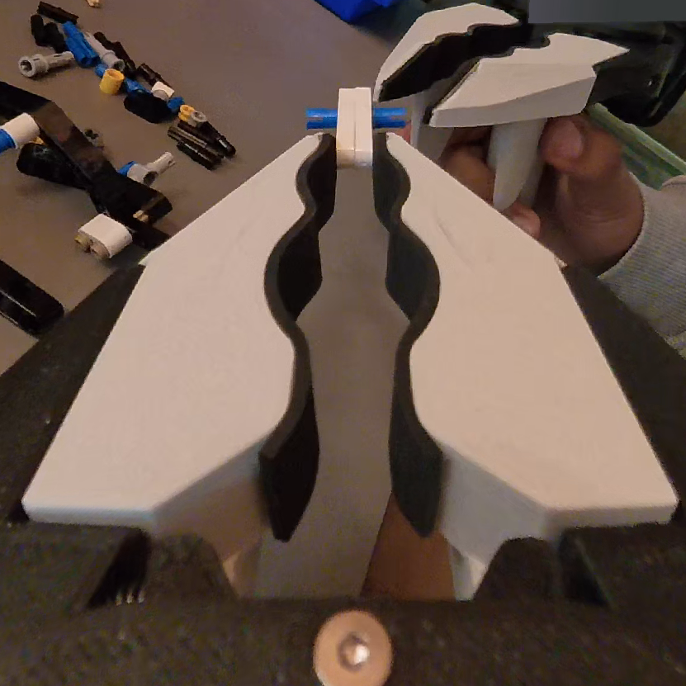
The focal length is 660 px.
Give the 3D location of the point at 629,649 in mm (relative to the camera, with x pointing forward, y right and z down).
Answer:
(56, 22, 22)

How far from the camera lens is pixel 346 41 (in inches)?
16.87

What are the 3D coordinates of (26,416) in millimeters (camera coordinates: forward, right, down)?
(77, -35, 7)

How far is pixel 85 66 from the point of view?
25.5cm

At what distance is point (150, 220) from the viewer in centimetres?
19.9

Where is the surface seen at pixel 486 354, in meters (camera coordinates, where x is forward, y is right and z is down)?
(0.082, 0.017, 0.000)

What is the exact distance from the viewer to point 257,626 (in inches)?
2.28

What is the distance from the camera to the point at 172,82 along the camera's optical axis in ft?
0.927

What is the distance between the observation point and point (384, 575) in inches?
7.67

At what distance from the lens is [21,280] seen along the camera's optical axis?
174mm

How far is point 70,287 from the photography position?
7.50 inches

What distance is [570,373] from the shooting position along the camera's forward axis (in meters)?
0.080
